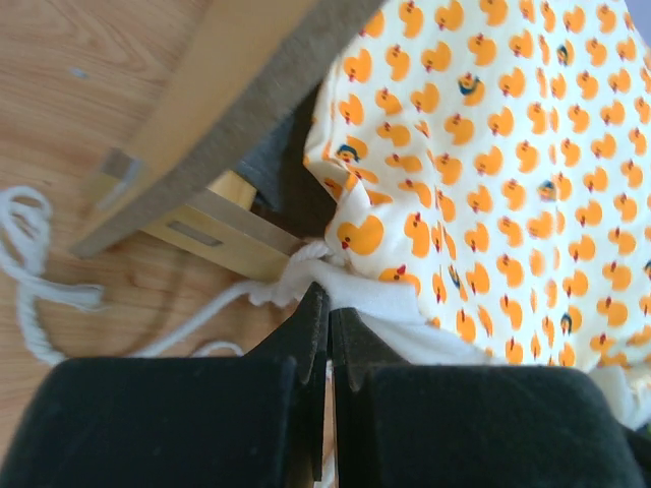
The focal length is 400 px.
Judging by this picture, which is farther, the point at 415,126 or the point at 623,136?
the point at 623,136

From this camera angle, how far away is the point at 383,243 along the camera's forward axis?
0.462 ft

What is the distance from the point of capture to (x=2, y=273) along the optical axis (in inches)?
6.83

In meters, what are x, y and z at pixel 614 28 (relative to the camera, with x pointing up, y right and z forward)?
(0.134, 0.173, 0.240)

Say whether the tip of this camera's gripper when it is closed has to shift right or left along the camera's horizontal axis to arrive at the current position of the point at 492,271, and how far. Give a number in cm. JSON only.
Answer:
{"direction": "right", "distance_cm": 8.0}

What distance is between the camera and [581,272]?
233mm

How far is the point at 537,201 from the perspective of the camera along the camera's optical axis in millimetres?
209

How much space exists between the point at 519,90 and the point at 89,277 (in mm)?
238

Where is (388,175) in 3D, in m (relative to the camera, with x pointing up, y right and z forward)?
(0.030, 0.023, 0.164)

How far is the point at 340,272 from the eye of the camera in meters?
0.141

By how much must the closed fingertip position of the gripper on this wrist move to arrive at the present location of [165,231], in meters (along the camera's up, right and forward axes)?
(0.025, -0.068, 0.014)

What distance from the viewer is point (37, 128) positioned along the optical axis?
0.190 metres

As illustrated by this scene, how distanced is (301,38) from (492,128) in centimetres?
16.1

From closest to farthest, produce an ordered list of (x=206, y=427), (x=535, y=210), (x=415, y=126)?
(x=206, y=427) → (x=415, y=126) → (x=535, y=210)

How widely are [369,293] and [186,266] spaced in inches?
5.29

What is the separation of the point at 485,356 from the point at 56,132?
0.228 metres

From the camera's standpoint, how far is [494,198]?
200mm

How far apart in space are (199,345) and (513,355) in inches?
6.57

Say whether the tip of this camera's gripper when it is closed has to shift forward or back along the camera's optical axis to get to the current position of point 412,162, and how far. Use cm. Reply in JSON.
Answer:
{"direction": "forward", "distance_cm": 2.0}

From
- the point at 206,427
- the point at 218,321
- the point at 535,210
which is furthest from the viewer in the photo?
the point at 218,321

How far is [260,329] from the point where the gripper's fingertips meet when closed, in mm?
120

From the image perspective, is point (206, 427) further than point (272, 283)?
No

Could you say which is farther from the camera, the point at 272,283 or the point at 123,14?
the point at 123,14

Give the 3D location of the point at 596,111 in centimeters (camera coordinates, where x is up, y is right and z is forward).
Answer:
(8.2, 15.8, 23.5)

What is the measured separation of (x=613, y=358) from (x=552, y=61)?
0.181 m

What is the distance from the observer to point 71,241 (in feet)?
0.633

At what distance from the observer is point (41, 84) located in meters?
0.194
